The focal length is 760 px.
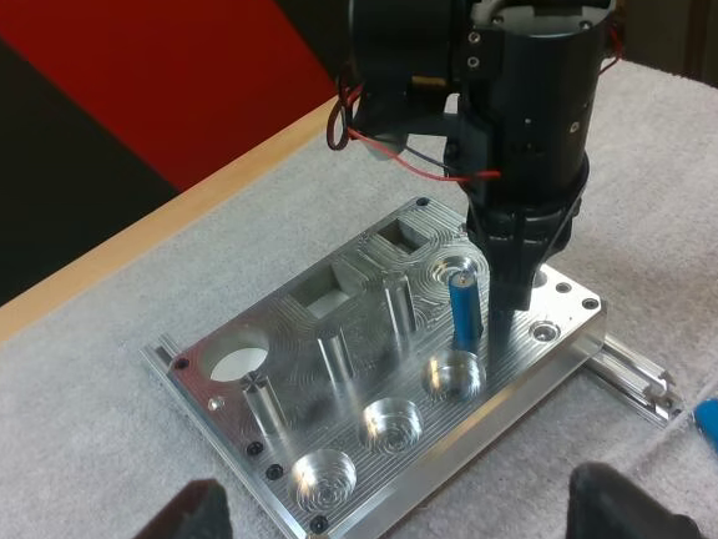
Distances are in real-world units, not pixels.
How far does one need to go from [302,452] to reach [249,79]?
794 millimetres

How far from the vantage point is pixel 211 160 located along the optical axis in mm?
1150

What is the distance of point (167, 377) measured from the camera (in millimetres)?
519

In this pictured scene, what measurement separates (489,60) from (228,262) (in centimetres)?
40.5

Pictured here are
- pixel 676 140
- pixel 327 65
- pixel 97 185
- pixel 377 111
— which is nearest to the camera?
pixel 377 111

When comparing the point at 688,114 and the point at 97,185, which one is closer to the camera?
the point at 688,114

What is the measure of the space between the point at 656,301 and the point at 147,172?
29.87 inches

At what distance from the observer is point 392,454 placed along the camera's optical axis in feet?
1.45

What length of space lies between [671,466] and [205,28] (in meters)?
0.83

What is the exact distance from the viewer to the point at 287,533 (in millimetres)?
434

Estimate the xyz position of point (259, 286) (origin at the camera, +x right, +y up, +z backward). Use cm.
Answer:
(-8.4, -1.4, -64.4)

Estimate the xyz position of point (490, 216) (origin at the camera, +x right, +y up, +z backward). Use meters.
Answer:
(0.064, 0.026, -0.371)

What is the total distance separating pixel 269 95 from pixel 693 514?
35.53 inches

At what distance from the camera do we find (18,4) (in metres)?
0.86

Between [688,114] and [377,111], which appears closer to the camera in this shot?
[377,111]

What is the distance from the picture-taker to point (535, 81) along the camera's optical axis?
310mm

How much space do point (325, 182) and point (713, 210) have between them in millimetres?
337

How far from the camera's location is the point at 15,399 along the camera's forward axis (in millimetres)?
603

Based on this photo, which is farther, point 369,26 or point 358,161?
point 358,161

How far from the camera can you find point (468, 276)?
0.47m

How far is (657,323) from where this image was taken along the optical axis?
0.53m

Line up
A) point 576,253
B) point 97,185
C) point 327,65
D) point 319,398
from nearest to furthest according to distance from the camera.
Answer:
point 319,398
point 576,253
point 97,185
point 327,65

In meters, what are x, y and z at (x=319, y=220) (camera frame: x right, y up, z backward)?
(-0.036, 0.045, -0.691)
